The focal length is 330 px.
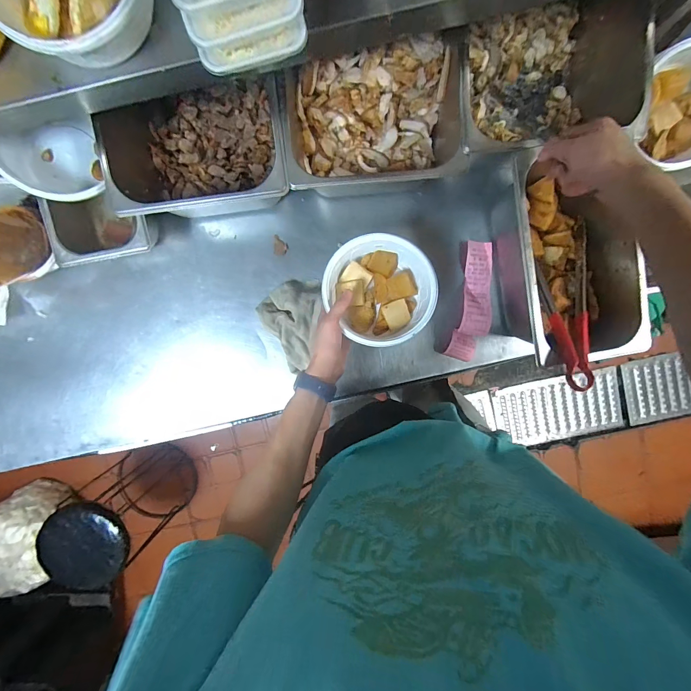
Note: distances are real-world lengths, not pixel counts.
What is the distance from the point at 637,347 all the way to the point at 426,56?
548 mm

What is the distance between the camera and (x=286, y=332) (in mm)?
593

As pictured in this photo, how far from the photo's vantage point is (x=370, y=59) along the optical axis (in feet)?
1.64

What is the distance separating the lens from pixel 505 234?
0.59 meters

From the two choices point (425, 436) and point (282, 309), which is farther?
point (282, 309)

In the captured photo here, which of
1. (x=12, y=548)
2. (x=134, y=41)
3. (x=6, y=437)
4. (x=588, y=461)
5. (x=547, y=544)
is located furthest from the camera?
(x=588, y=461)

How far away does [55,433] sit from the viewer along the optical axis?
0.66 meters

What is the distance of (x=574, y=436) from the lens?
1.52m

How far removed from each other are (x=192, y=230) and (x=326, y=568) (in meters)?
0.61

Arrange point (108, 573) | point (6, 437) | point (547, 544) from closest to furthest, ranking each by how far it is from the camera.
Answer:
point (547, 544), point (6, 437), point (108, 573)

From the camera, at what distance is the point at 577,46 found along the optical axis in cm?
54.3

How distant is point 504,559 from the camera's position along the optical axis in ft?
0.69

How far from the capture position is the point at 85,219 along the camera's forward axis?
58.6 cm

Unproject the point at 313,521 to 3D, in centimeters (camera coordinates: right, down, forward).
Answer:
(-3.2, 17.7, 32.7)

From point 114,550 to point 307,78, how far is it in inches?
55.31

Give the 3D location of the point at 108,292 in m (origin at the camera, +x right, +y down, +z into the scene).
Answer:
(-0.461, -0.104, 0.633)

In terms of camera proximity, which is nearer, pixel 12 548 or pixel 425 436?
pixel 425 436

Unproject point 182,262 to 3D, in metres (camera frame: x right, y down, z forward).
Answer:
(-0.317, -0.162, 0.632)

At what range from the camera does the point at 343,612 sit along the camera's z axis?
0.712 feet

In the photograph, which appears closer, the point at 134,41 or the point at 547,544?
the point at 547,544

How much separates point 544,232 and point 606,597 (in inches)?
21.81

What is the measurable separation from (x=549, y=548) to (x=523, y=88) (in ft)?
2.36

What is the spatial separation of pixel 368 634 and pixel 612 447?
6.380 ft
